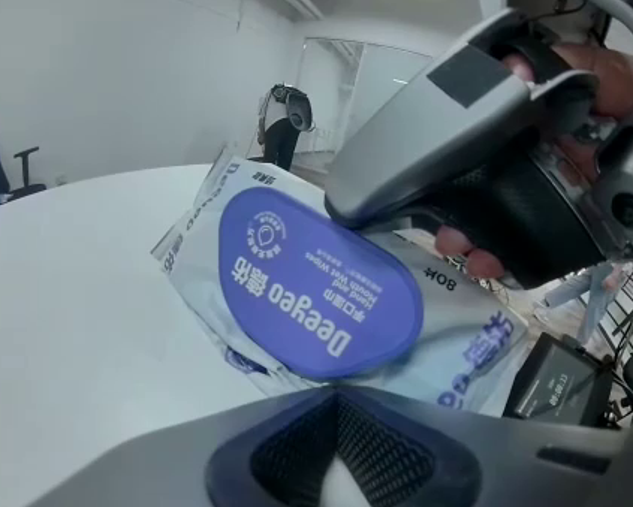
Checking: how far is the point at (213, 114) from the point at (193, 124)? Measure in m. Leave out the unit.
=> 0.35
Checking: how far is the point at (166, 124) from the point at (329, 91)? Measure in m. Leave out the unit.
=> 2.72
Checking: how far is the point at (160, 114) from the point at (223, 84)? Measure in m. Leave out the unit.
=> 1.03
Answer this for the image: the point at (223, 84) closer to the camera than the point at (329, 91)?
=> Yes.
